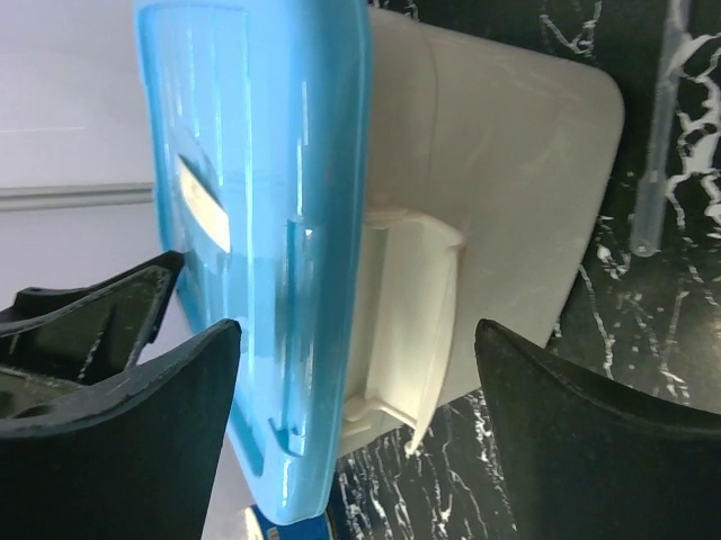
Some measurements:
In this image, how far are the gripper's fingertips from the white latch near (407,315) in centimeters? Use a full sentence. The white latch near (407,315) is located 1.8 centimetres from the end effector's fingertips.
